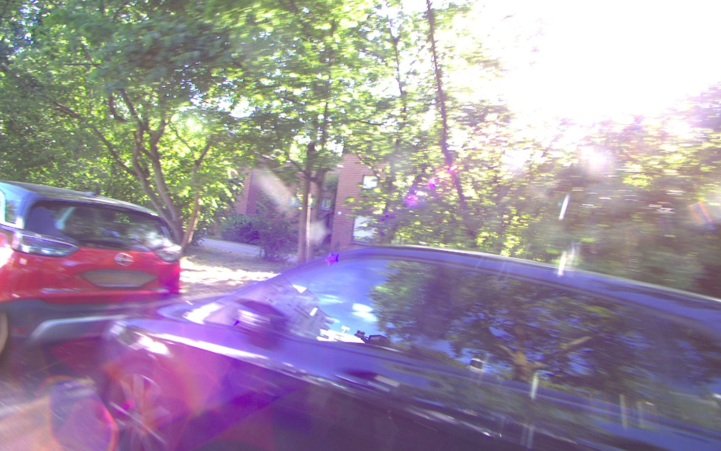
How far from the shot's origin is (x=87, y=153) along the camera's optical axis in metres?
11.5

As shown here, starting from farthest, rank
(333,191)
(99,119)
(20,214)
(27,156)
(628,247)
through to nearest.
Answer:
(333,191) > (99,119) > (27,156) > (628,247) > (20,214)

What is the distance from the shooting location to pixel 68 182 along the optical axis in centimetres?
1099

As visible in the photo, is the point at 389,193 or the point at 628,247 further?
the point at 389,193

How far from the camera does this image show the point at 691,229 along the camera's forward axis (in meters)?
3.81

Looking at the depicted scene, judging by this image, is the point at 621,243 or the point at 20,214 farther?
the point at 621,243

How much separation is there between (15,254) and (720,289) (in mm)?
10484

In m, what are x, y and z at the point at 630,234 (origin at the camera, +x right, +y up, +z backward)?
(2.67, -0.09, -3.74)

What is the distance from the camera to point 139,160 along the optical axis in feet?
38.5

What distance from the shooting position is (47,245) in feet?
9.98

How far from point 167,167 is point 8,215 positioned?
452 inches

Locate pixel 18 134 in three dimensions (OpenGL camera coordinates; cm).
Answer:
(-1019, 260, -1131)

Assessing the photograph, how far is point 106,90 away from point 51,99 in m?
10.3

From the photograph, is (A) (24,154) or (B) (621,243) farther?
(A) (24,154)

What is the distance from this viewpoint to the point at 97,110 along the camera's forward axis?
14426 mm

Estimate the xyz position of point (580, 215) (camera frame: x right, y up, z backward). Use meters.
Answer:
(2.52, 0.11, -4.34)

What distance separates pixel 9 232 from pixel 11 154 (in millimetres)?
10311

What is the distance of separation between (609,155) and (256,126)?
190 inches

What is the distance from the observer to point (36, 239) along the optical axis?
300 centimetres

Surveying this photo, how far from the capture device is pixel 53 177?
10.7 metres

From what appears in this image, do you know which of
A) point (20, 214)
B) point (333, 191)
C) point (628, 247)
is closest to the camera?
point (20, 214)

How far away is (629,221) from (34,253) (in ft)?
18.1

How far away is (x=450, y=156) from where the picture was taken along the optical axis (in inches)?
271
